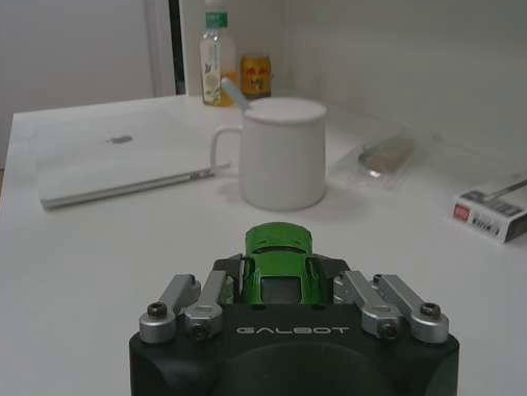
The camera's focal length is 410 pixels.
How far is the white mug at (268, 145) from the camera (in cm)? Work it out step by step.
Real span ~ 11.6 cm
Endpoints: (268, 98), (268, 209)
Span in pixels = 209 - 98 = 111 px
Depth = focal length * real span / span in pixels = 410 * 11.6 / 111 = 42.8 cm
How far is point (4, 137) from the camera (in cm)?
231.6
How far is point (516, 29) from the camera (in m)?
0.48
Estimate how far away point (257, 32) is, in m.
0.92
